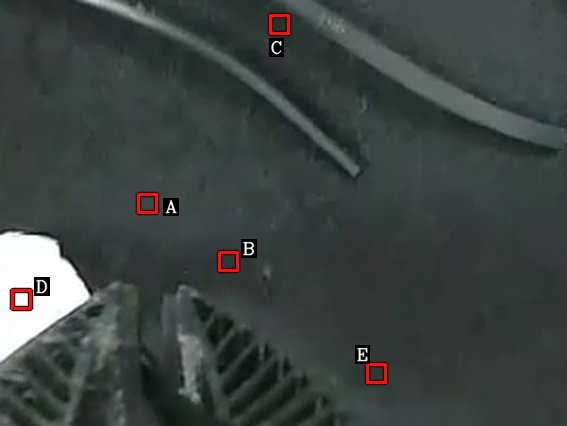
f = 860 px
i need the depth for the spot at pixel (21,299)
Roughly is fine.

0.17 m

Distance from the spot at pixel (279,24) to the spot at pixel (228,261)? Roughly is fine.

0.05 m

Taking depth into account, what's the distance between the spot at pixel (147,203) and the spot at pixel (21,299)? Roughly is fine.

0.03 m

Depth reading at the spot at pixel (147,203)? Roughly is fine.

0.17 m

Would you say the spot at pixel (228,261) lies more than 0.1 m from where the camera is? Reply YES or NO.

YES

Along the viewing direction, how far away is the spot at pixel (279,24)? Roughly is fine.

0.16 m

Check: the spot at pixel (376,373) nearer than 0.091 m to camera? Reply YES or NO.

NO

